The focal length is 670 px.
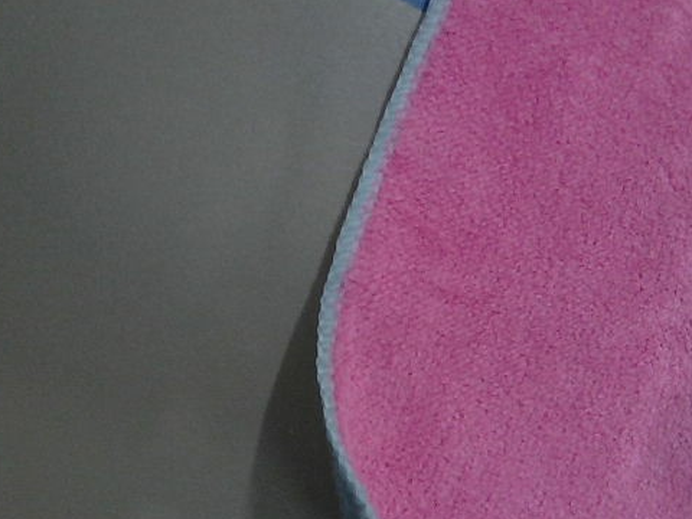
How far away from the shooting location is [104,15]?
16.4 cm

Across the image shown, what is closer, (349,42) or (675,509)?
(349,42)

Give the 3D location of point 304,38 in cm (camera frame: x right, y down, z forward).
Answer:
(-1.1, -5.8, 18.0)

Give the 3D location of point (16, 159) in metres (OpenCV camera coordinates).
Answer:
(-0.075, -0.023, 0.158)

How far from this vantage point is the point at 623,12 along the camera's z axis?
0.697 feet

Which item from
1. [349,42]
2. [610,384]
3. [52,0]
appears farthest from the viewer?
[610,384]

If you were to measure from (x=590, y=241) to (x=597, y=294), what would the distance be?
0.67 inches

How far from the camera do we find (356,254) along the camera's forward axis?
0.598ft

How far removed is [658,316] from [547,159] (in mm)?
65

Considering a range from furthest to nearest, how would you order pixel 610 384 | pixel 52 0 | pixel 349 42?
1. pixel 610 384
2. pixel 349 42
3. pixel 52 0

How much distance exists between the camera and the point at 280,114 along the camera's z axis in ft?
0.58

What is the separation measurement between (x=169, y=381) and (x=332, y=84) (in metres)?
0.09

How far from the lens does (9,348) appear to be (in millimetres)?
156

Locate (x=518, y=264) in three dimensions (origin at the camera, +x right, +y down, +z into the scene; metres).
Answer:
(0.051, 0.002, 0.198)

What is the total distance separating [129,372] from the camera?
0.17m

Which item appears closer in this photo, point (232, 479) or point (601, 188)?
point (232, 479)

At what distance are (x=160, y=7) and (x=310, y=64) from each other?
0.128 feet

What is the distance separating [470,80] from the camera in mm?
194

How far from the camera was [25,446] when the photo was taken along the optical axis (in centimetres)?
15.7

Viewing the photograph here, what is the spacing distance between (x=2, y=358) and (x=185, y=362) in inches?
1.61

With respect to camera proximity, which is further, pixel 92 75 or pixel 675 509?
pixel 675 509

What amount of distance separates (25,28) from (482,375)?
0.481 feet

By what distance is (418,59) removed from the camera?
190 mm
